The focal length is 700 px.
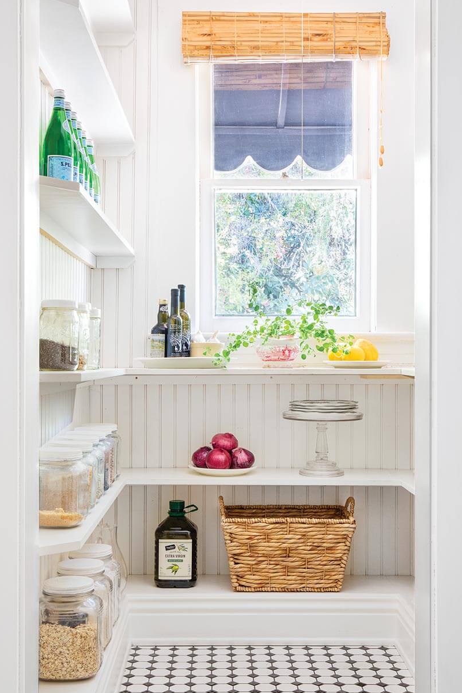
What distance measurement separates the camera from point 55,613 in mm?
1732

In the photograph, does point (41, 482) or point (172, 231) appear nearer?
point (41, 482)

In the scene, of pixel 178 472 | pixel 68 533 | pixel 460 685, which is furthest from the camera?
pixel 178 472

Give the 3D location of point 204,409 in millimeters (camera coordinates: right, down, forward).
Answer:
(-102, 244, 2720)

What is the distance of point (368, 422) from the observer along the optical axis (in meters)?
2.73

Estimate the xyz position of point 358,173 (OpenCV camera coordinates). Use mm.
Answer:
(519, -702, 2841)

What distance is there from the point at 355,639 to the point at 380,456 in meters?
0.68

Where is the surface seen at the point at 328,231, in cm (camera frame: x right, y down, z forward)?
(40, -47, 285)

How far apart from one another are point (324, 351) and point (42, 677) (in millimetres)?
1377

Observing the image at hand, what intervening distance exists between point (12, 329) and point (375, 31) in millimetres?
2185

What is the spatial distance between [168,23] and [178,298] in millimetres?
1104

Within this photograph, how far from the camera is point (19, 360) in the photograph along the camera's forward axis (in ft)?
3.82

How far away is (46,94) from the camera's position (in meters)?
1.94

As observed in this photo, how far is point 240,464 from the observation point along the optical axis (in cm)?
248

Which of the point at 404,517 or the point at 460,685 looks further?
the point at 404,517

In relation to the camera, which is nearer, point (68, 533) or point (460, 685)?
point (460, 685)

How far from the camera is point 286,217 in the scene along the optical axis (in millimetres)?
2858

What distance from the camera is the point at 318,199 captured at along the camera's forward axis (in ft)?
9.37

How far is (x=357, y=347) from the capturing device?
251cm

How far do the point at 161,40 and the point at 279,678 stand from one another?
2.33 metres

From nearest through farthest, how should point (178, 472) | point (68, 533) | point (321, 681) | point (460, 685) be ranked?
1. point (460, 685)
2. point (68, 533)
3. point (321, 681)
4. point (178, 472)

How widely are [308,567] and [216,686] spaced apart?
0.60m

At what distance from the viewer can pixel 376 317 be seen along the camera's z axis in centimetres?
277
